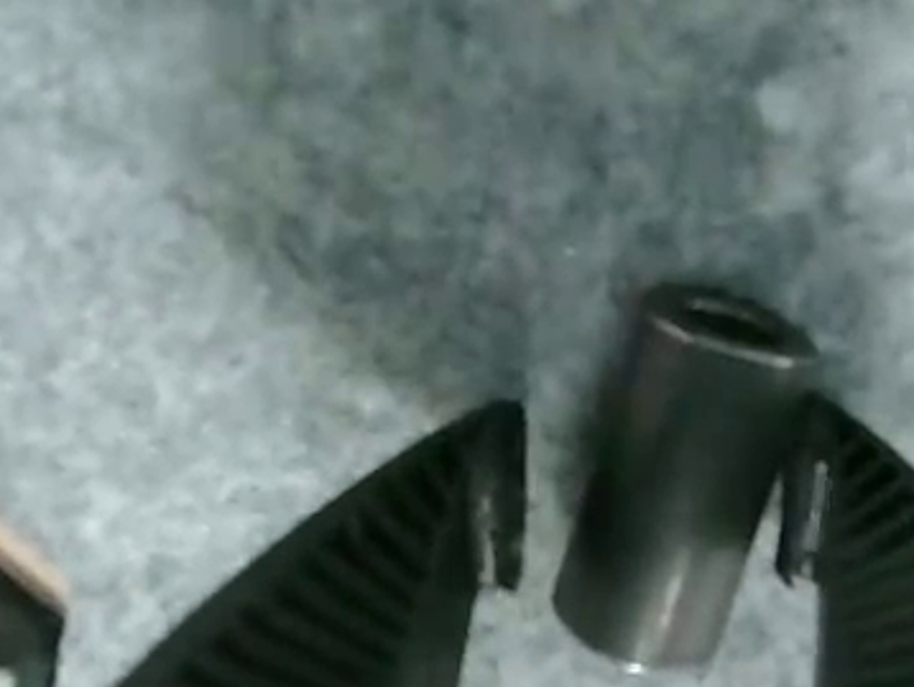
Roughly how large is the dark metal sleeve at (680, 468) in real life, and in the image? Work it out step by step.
Real size ≈ 3.7 cm
Edges: (610, 658), (743, 299)
Apparent size = sqrt((743 - 610)^2 + (658 - 299)^2) = 383 px
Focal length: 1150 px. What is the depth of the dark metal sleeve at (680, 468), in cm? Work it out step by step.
Distance = focal length * real size / apparent size = 1150 * 3.7 / 383 = 11.1 cm
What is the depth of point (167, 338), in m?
0.123
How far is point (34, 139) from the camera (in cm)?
11.8
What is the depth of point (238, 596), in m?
0.091
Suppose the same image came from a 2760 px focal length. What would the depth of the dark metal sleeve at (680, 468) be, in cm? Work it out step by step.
Distance = focal length * real size / apparent size = 2760 * 3.7 / 383 = 26.7 cm
